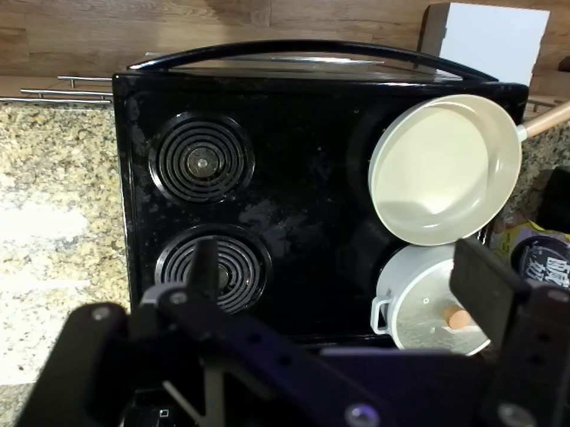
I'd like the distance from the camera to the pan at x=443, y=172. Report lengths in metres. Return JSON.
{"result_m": 0.873}
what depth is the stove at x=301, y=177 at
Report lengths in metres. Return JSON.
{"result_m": 0.816}
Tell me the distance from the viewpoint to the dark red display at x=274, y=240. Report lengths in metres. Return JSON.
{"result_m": null}
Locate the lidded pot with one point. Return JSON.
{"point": [414, 285]}
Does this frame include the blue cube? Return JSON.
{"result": false}
